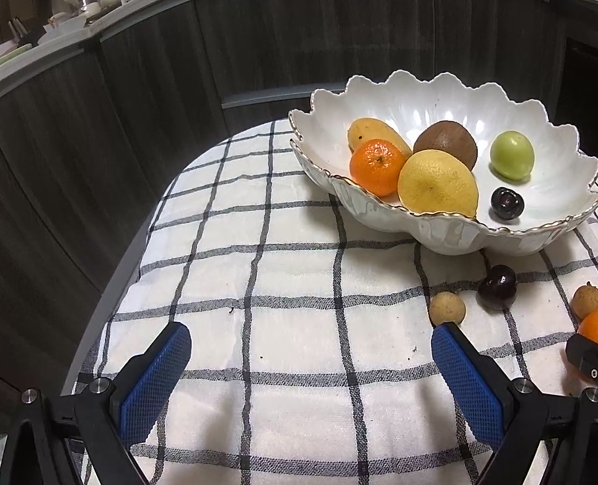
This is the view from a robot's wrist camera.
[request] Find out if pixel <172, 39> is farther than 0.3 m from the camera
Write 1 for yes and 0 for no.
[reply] 1
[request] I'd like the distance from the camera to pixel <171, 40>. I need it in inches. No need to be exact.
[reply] 24 in
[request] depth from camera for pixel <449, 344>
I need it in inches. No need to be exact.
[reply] 3 in
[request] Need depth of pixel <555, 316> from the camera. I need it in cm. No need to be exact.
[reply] 14 cm
